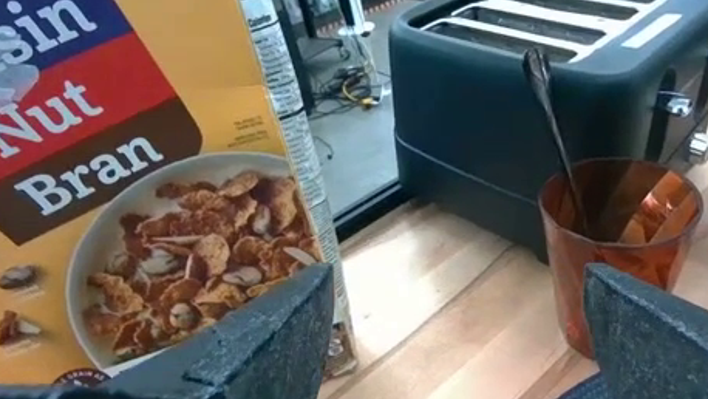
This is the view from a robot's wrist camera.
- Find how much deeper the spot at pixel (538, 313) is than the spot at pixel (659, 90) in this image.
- 50 millimeters
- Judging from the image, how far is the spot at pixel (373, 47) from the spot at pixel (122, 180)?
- 3522 millimeters
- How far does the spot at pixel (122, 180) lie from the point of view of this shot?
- 280 millimeters
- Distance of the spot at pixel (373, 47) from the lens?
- 3618 millimeters
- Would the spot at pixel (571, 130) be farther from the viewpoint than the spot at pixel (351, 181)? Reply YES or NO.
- NO
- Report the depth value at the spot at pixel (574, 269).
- 280 millimeters
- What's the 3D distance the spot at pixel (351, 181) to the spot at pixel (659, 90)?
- 1974 millimeters
